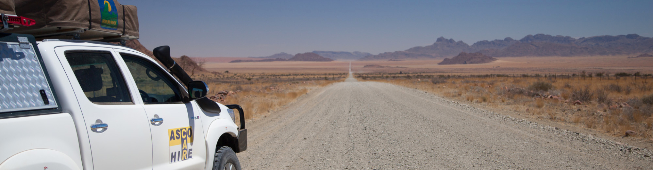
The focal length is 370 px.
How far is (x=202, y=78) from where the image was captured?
58.4 m

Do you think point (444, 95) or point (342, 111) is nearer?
point (342, 111)

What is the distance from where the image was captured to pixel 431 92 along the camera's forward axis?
23.1m

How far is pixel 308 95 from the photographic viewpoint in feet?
74.0

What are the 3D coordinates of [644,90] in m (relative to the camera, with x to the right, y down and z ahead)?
(18.89, 0.35, 22.06)

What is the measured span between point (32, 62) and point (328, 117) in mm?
9340

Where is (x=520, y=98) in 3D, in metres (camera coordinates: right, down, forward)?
(9.35, 0.63, 17.92)

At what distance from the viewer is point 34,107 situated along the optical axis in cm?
213

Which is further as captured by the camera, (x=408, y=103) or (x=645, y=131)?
(x=408, y=103)

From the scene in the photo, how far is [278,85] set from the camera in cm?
3494

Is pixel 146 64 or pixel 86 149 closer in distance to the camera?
pixel 86 149

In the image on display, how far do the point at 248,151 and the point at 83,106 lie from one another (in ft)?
15.4

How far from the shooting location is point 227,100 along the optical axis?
18578 mm

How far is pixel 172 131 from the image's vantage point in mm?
3174

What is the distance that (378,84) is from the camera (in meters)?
31.7

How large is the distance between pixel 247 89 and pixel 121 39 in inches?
993

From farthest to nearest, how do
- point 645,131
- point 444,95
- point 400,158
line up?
point 444,95 > point 645,131 > point 400,158

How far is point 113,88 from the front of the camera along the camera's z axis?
9.53 ft

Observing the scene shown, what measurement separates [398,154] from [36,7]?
210 inches

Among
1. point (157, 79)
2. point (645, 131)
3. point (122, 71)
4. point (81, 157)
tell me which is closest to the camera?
point (81, 157)

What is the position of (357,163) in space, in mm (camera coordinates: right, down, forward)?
(495, 1248, 5906)

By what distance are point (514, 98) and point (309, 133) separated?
13706mm

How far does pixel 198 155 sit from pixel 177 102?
533mm
